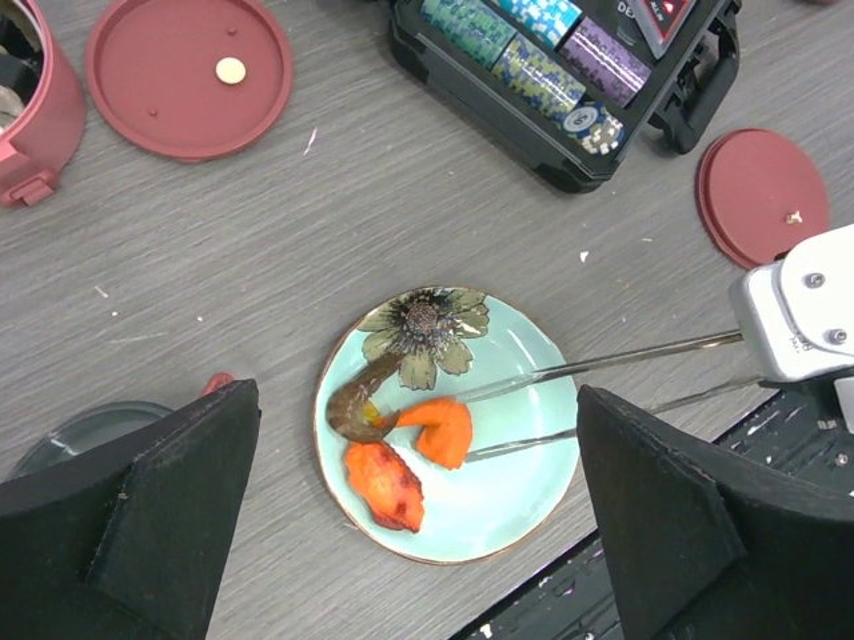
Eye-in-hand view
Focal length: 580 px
Would the gripper's fingertips need to travel more than 30 in in a straight line to reach the plate at 490,500? nope
Could you check if the plate at 490,500 is to the left or right of the top lid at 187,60 in this image? right
On the screen, to get to the plate at 490,500, which vertical direction does the top lid need to take? down
